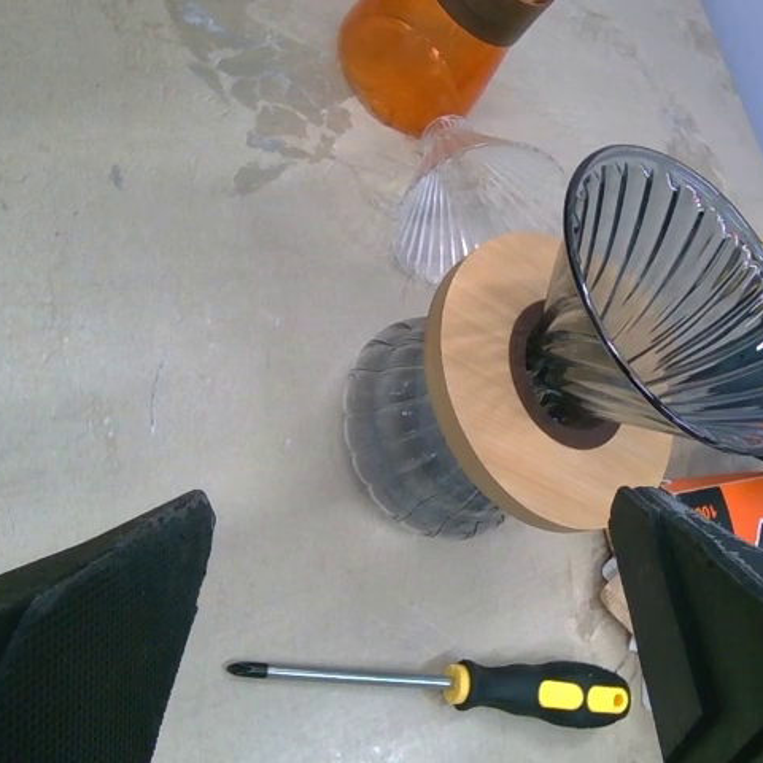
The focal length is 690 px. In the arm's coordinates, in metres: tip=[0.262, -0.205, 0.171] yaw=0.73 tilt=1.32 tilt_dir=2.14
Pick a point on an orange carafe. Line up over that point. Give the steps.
Orange carafe: at (418, 46)
Where the gripper would land: (212, 587)
Offset right in the picture ≈ 0.048 m
Offset up in the picture ≈ 0.274 m
Picture right, in the arm's axes = (cos(yaw), sin(yaw)) = (cos(0.73), sin(0.73)) = (0.745, 0.667)
Picture up, in the arm's axes = (-sin(yaw), cos(yaw)) = (-0.667, 0.745)
Move = offset right × picture right + offset up × picture up = 0.048 × (0.745, 0.667) + 0.274 × (-0.667, 0.745) = (-0.147, 0.236) m
Goal = tip + move = (0.262, -0.205) + (-0.147, 0.236) = (0.115, 0.031) m
Distance to move = √((-0.147)² + 0.236²) = 0.278 m
Already lined up (within 0.02 m)? 0.278 ≥ 0.02, so no
